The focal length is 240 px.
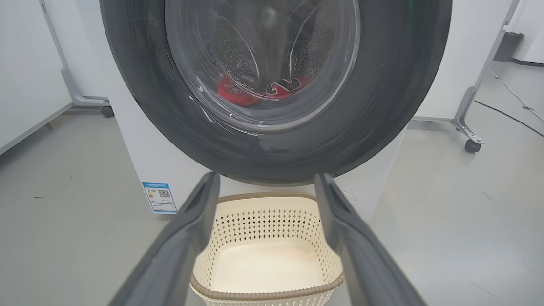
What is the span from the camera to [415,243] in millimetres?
615

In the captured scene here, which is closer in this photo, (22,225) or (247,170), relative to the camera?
(247,170)

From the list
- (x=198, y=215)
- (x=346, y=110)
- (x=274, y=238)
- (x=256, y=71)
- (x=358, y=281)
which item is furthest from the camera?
(x=274, y=238)

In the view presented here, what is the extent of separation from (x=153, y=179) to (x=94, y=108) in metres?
0.941

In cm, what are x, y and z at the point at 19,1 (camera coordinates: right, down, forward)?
(-92.8, -55.8, 80.9)

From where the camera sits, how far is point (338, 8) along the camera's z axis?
14.65 inches

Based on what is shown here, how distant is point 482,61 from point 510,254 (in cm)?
75.2

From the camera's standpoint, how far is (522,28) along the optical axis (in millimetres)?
2332

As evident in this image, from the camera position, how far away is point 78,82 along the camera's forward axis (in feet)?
3.633

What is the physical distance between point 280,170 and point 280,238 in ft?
0.832

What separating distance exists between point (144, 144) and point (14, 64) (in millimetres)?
787

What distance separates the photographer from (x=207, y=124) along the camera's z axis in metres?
0.457

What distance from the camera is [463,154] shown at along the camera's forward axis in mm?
986

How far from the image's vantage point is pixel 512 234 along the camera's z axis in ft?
2.101

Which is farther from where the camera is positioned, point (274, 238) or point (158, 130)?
point (274, 238)

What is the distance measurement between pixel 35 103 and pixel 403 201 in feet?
4.664

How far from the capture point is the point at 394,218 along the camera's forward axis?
0.687 m

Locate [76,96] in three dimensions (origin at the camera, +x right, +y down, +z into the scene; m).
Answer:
(-0.945, -0.275, 1.124)

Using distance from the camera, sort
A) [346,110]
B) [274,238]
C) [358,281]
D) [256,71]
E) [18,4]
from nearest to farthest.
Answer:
[358,281]
[346,110]
[256,71]
[274,238]
[18,4]

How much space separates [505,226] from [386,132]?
66.9 centimetres

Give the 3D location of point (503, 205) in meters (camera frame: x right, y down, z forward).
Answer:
(0.750, 0.171, 0.737)

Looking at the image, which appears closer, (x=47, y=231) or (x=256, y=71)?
(x=256, y=71)

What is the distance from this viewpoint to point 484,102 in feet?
4.887
